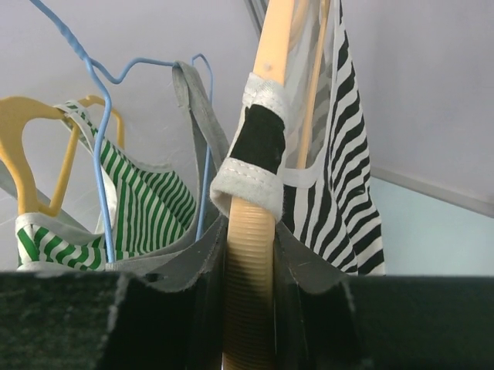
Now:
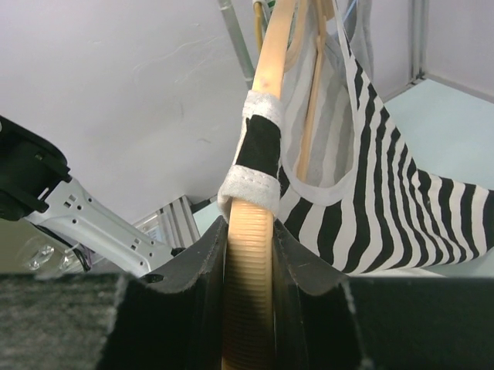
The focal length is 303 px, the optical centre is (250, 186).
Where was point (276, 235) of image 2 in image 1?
on the gripper
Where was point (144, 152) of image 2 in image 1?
out of view
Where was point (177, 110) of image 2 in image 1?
hidden
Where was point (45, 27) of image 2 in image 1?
out of view
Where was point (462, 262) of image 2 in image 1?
out of view
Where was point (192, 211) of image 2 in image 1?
out of view
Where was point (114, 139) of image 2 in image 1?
out of view
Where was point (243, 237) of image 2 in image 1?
moved
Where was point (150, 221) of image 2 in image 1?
out of view
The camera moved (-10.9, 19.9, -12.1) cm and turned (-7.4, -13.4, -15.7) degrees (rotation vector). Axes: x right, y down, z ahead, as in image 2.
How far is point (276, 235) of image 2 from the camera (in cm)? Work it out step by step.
In image 1: it moves with the camera, so can't triangulate
Estimated depth ~ 11.4 cm
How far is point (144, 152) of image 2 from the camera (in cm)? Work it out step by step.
In image 1: out of view, so can't triangulate
Estimated depth ~ 70.0 cm
